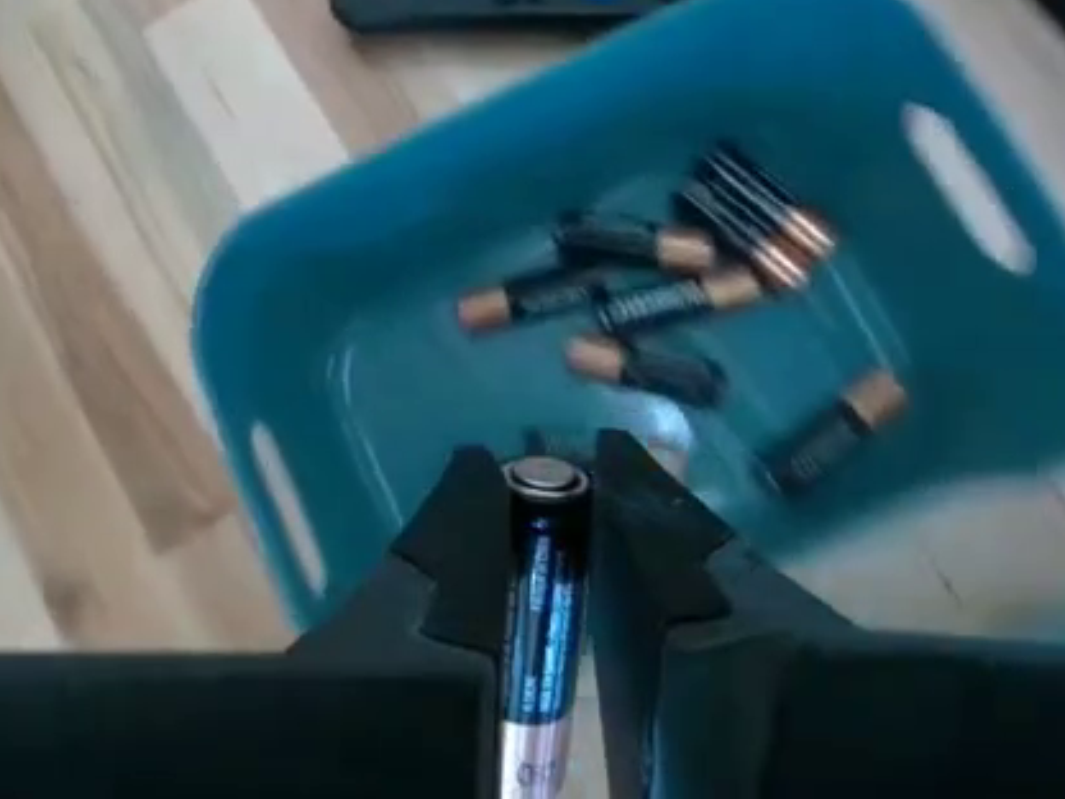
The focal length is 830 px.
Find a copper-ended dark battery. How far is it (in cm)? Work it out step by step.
Pixel: (869, 405)
Edge pixels: (770, 484), (897, 384)
Span in pixels = sqrt((897 - 770)^2 + (484 - 384)^2) = 162 px
Real span: about 4.9 cm
Distance from the camera = focal length * real span / span in pixels = 830 * 4.9 / 162 = 25.1 cm
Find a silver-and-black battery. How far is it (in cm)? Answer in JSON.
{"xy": [551, 482], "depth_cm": 9.4}
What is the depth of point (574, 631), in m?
0.10
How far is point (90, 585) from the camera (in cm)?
28.7
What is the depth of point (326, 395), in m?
0.27
